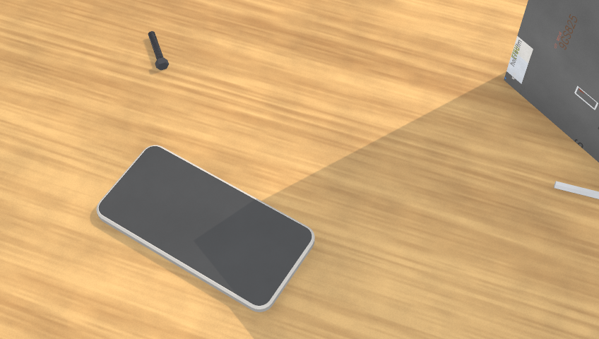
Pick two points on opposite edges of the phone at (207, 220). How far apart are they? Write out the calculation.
Physical size ≈ 7.4 cm
Endpoints: (180, 267), (230, 183)
Size in the image = sqrt((230 - 180)^2 + (267 - 183)^2) = 98 px
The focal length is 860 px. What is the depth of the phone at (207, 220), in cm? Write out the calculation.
Depth = focal length * physical size / size in the image = 860 * 7.4 / 98 = 64.9 cm
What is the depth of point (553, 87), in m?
0.650
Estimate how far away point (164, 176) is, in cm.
64.5
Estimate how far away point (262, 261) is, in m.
0.607
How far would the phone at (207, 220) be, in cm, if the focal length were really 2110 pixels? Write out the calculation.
Depth = focal length * physical size / size in the image = 2110 * 7.4 / 98 = 159.3 cm
